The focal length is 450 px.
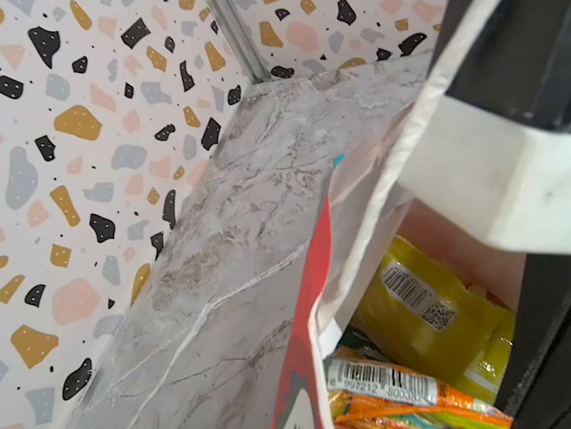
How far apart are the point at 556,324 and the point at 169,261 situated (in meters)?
0.546

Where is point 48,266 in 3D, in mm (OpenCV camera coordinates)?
(-277, 57, 536)

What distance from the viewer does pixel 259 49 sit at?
0.806m

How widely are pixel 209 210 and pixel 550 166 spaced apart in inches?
23.68

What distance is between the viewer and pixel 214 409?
45.9cm

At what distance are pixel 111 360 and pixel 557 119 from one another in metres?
0.578

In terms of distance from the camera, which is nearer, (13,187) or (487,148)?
(487,148)

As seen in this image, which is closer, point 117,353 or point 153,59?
point 117,353

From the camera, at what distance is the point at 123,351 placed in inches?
21.95

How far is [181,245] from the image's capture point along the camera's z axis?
63.0 centimetres

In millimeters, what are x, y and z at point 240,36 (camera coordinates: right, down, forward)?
(-79, -292, 785)

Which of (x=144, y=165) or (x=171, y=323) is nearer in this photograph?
(x=171, y=323)

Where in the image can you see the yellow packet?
(430, 316)

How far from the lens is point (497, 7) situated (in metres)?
0.074

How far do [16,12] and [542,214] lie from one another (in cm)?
57.9

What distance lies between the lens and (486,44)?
7.5cm

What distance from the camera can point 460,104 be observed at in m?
0.079

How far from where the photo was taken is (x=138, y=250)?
0.645 m
